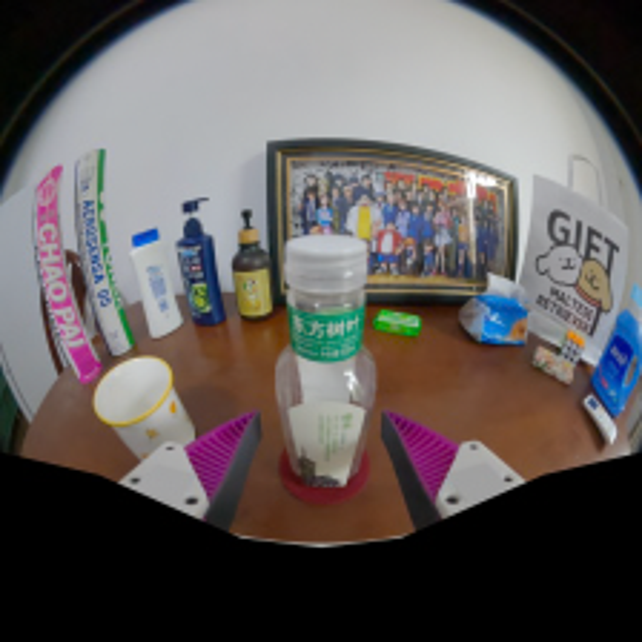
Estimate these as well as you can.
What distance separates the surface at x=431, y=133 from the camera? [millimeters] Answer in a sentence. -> The image puts the surface at x=431, y=133 at a depth of 421 millimeters.
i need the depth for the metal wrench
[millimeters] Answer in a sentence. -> I don't see any metal wrench in this image.
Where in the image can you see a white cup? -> x=139, y=405
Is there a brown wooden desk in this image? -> Yep
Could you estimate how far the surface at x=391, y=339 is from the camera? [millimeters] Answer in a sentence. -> The camera is separated from the surface at x=391, y=339 by 410 millimeters.
